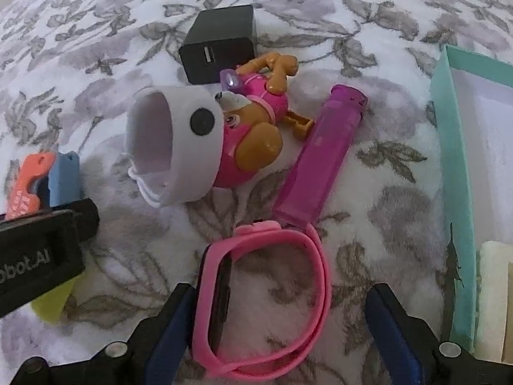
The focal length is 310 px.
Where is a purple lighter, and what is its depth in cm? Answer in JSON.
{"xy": [319, 164], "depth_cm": 13.8}
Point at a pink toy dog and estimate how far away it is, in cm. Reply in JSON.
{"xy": [253, 132], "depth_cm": 12.0}
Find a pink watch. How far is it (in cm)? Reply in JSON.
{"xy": [263, 303], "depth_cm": 12.1}
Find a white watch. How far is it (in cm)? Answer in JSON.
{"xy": [178, 148], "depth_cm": 10.5}
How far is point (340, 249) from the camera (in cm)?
12.9
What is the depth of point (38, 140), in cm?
16.8
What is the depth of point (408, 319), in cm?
8.8
